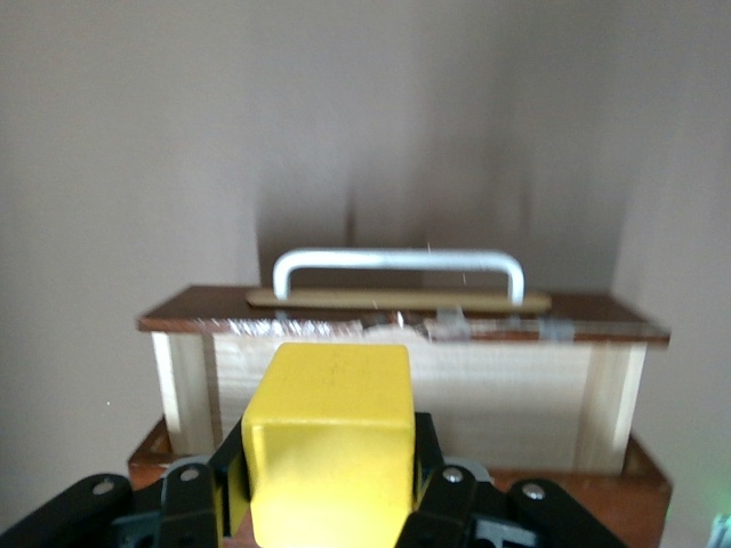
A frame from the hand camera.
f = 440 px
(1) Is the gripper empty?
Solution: No, it has a block between its fingers.
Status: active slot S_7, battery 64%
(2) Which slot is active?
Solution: S_7
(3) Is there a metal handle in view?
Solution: Yes, a silvery metal handle is fixed to the top of the wooden object.
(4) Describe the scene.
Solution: Black gripper fingers hold a bright yellow block close to the camera. Behind it is a wooden object with a dark brown top, pale sides and a silvery handle. It stands near a plain greyish wall with soft shadows on it.
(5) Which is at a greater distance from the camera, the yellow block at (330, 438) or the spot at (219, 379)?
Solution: the spot at (219, 379)
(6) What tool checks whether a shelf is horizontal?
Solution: A spirit level
